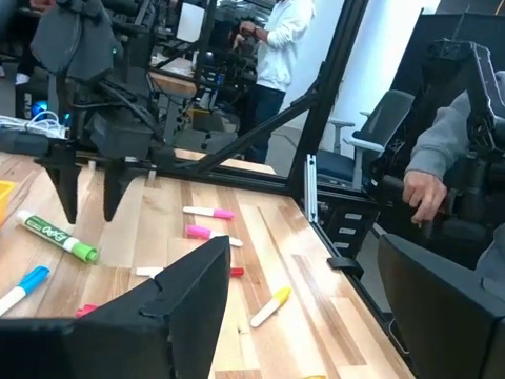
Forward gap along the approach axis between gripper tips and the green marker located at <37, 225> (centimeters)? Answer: 27.9
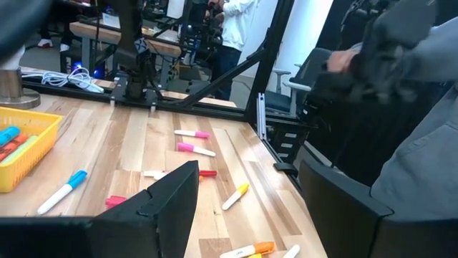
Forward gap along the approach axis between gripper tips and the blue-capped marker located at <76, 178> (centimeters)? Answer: 20.7
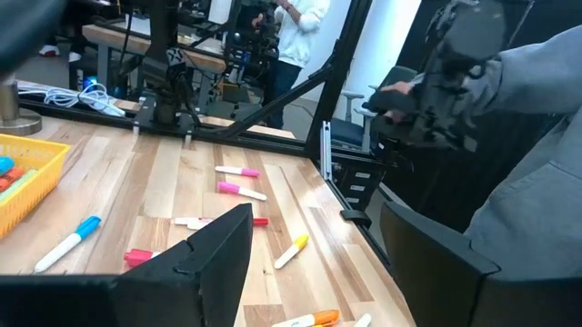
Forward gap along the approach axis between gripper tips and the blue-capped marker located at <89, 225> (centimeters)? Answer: 20.5
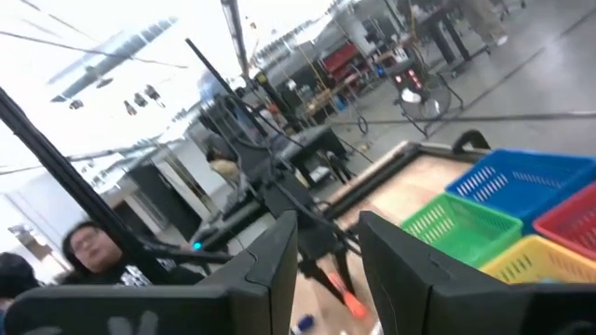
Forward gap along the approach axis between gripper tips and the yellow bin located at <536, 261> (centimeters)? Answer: 15.6
